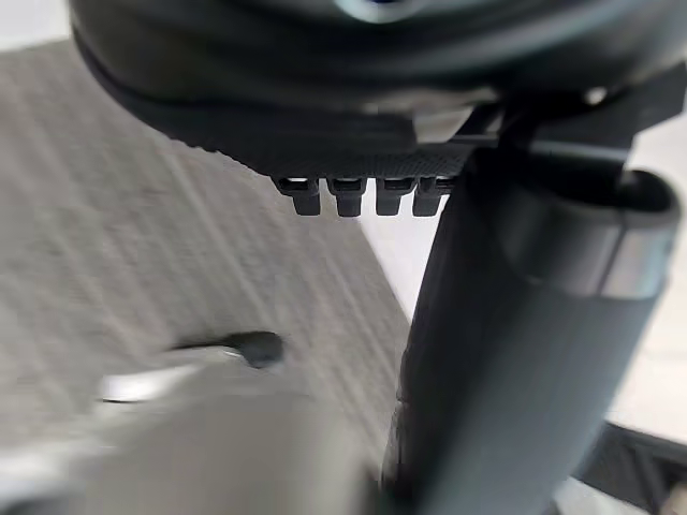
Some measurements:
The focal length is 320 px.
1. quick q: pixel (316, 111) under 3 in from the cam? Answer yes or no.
Yes
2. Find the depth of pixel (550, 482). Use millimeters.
Roughly 62 mm
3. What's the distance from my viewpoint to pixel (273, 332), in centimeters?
Roughly 62 cm
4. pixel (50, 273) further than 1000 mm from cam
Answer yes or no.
No
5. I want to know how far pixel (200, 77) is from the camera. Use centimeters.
Roughly 5 cm
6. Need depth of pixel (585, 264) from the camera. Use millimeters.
Roughly 44 mm
